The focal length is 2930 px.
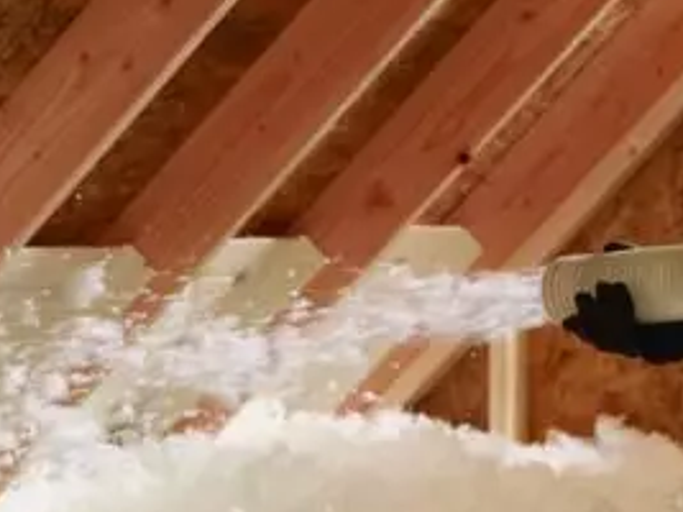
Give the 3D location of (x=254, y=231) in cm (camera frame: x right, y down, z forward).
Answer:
(-14, -4, 470)

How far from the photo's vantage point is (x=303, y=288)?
4.79 m

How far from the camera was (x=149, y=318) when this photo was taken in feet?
14.1

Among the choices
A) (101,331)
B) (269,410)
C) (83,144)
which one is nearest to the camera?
(83,144)

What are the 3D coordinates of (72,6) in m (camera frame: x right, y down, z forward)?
(-0.32, -0.30, 3.50)

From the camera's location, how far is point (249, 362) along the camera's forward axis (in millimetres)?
5074

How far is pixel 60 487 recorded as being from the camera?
476cm

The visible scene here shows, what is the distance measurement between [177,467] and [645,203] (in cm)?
126

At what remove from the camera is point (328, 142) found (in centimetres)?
467

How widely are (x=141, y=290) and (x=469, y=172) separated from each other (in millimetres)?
1309

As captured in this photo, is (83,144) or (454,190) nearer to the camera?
(83,144)

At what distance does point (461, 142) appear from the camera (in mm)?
4664

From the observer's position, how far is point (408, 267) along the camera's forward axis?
5.27 meters

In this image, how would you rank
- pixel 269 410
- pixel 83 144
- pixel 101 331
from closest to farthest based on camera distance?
pixel 83 144, pixel 101 331, pixel 269 410

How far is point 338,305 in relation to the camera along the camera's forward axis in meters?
4.95

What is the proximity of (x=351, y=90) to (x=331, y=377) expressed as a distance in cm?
156

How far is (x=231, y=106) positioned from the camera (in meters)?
4.00

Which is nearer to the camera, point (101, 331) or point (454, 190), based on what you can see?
point (101, 331)

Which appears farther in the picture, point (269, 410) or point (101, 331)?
point (269, 410)

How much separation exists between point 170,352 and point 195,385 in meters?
0.35

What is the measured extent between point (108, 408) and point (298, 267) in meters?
0.38

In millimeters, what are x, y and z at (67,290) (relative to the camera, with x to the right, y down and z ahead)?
(-382, 48, 4096)

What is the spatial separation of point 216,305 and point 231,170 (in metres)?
0.64
